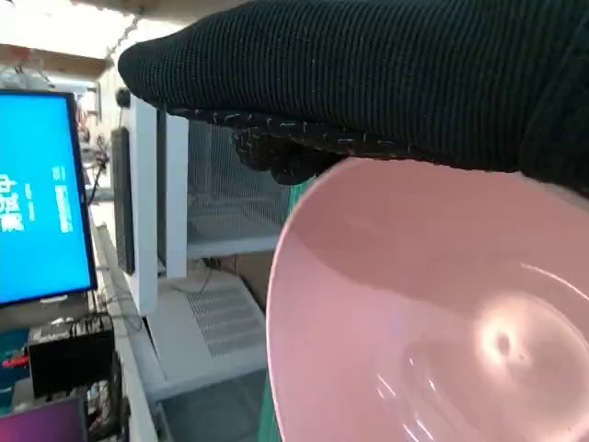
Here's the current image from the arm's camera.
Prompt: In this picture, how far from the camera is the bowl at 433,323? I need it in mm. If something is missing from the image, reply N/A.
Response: 171 mm

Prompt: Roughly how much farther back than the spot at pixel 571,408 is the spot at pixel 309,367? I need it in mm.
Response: 37 mm

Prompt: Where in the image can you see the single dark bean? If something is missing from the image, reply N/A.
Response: N/A

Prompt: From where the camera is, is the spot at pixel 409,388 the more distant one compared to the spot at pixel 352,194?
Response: Yes

